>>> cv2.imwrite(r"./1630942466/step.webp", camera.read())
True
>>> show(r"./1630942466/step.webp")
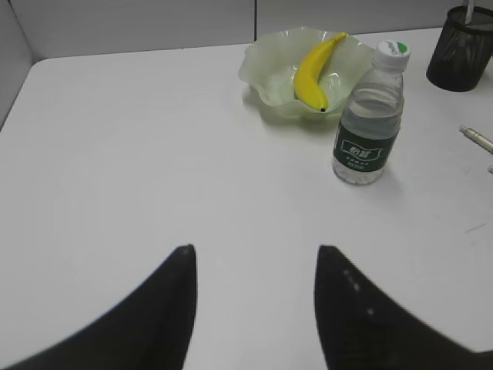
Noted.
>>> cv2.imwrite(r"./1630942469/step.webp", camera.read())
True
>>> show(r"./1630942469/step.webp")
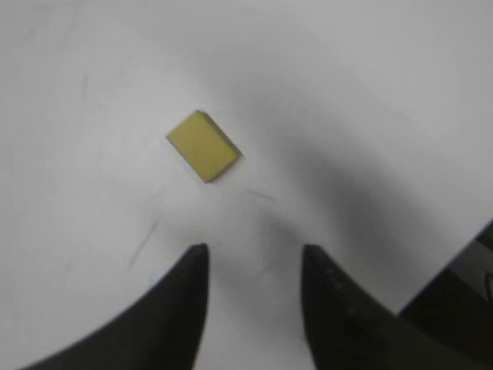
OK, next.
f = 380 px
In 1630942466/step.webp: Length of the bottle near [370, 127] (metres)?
0.171 m

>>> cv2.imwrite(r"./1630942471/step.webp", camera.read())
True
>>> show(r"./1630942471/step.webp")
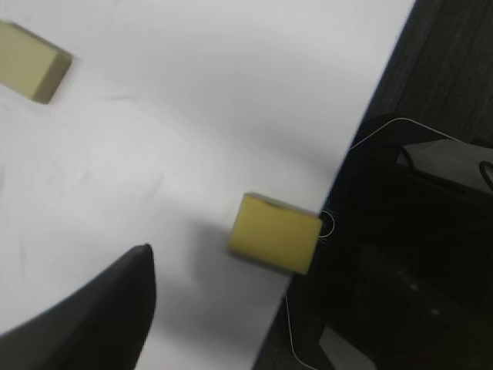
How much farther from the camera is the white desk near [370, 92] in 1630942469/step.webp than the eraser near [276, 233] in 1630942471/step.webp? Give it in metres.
0.054 m

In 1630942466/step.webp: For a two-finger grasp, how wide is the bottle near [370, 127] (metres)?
0.059 m

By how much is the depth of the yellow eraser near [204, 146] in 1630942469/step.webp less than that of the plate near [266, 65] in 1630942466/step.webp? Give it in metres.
0.420 m

